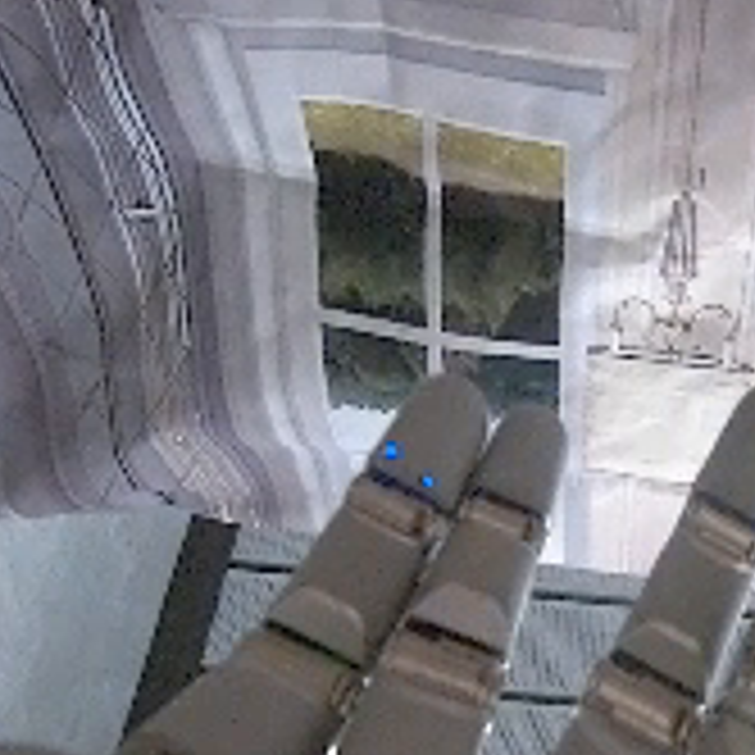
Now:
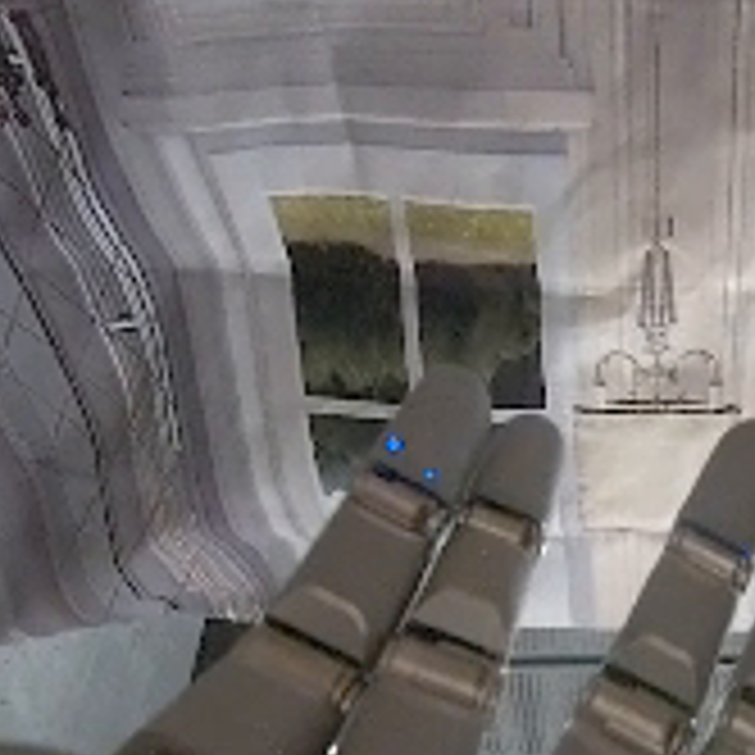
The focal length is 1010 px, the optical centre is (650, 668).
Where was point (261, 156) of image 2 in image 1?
[296, 58]
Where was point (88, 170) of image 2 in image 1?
[118, 51]
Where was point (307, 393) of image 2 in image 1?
[322, 304]
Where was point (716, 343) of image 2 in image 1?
[735, 300]
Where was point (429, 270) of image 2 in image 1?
[456, 194]
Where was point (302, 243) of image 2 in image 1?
[330, 151]
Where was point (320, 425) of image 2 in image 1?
[333, 337]
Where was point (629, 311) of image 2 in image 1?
[652, 259]
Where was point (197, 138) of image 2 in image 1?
[233, 32]
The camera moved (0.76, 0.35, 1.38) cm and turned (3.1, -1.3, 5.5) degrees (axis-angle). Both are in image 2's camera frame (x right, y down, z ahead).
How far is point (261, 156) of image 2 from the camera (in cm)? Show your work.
In image 1: (296, 58)
Lens distortion: small, but non-square pixels can throw off triangulation
Estimated depth ≈ 59.0 cm
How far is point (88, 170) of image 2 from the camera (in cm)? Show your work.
In image 1: (118, 51)
Lens distortion: small, but non-square pixels can throw off triangulation
Estimated depth ≈ 59.9 cm
